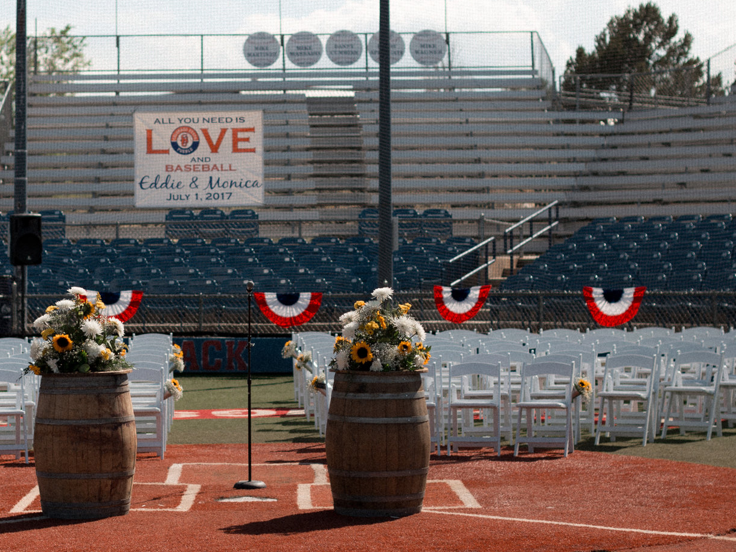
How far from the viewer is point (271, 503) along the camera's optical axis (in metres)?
11.4

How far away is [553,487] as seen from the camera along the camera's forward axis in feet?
39.9

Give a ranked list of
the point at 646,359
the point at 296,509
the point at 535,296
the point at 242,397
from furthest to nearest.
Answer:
the point at 535,296 > the point at 242,397 > the point at 646,359 > the point at 296,509

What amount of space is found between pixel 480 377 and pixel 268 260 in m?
14.6

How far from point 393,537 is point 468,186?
2863 cm

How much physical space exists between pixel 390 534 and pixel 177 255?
2184 centimetres

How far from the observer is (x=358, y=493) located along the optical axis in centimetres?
1063

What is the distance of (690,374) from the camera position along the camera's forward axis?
58.8 ft

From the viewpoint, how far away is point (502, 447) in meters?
15.2

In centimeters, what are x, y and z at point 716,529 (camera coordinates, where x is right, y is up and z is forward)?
(240, -174, 1001)

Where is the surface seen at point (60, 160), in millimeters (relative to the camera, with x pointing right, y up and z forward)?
(-8738, 3274, 39112)

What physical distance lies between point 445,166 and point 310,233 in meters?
4.53

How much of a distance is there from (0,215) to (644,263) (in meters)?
15.2

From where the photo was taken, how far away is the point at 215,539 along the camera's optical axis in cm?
973

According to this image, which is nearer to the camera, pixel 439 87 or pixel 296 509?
pixel 296 509

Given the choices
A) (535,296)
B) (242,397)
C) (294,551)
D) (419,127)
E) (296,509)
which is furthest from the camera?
(419,127)

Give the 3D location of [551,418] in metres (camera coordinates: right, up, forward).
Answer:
(2.04, -1.59, 16.00)

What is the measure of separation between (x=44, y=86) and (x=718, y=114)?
19.7 m

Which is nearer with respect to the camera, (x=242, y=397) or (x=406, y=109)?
(x=242, y=397)

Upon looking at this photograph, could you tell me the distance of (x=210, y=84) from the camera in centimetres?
4103

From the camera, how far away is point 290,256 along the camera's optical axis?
3113cm

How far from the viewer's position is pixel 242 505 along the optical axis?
11.3 meters

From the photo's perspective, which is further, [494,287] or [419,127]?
[419,127]
